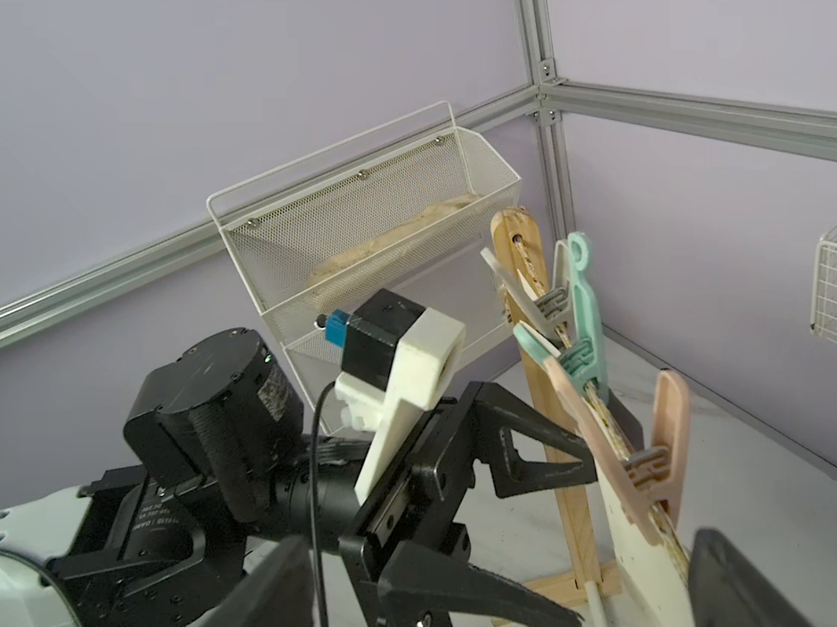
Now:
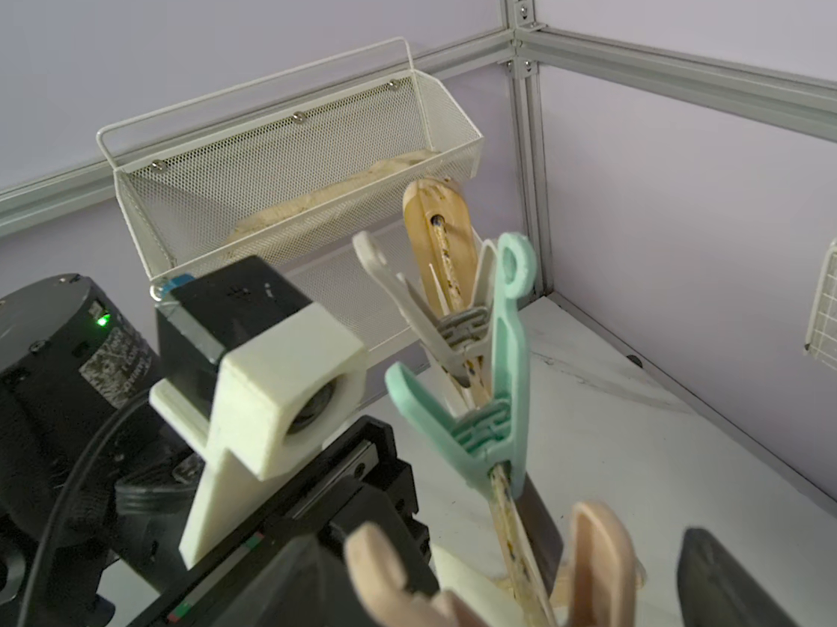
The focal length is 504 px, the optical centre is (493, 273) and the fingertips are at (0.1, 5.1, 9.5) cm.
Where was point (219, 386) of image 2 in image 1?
[396, 359]
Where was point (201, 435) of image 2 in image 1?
[377, 399]
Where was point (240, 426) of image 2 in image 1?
[412, 380]
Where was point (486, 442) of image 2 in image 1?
[579, 367]
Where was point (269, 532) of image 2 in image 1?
[409, 467]
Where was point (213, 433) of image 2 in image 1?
[390, 392]
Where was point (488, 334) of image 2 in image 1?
[568, 302]
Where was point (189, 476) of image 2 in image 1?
[331, 455]
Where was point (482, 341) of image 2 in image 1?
[564, 310]
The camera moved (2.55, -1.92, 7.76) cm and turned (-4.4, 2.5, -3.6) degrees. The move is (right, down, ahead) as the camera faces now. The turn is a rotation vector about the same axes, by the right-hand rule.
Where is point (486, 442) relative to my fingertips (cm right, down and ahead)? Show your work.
Match in image 1: (579, 367)
Lens distortion: small
Without the rotation = (579, 367) rotated by (4.4, -2.5, 3.6) degrees = (551, 331)
Disparity in y = 331 - 442 = -111 px
Pixels from centre = 331 - 273 = 58 px
Depth = (focal length · move down - pixels from centre · move ahead) / disparity = (504 · (-1.92) - 58 · 7.76) / (-111) = (-967.68 - 450.08) / (-111) = -1417.76 / (-111) = 12.8 cm
Right of the camera ≈ -0.2 cm
Down from the camera ≈ 4.0 cm
From the fingertips = (right, down, depth) - fingertips = (-0.2, 4.0, 12.8) - (0.1, 5.1, 9.5) = (-0.3, -1.1, 3.3) cm
Would closing now pinch that exact spot? no
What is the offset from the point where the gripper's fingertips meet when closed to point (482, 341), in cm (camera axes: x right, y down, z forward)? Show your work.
Match in image 1: (564, 310)
Lens distortion: small
Without the rotation = (564, 310) rotated by (4.4, -2.5, 3.6) degrees = (540, 275)
Disparity in y = 275 - 341 = -66 px
Pixels from centre = 275 - 273 = 2 px
Depth = (focal length · move down - pixels from centre · move ahead) / disparity = (504 · (-1.92) - 2 · 7.76) / (-66) = (-967.68 - 15.52) / (-66) = -983.2 / (-66) = 14.9 cm
Right of the camera = (x - centre x) · depth / focal length = (482 - 493) · 14.9 / 504 = -0.3 cm
Down from the camera = (y - centre y) · depth / focal length = (341 - 273) · 14.9 / 504 = 2.0 cm
From the fingertips = (right, down, depth) - fingertips = (-0.3, 2.0, 14.9) - (0.1, 5.1, 9.5) = (-0.4, -3.1, 5.4) cm
Would closing now pinch that exact spot? no
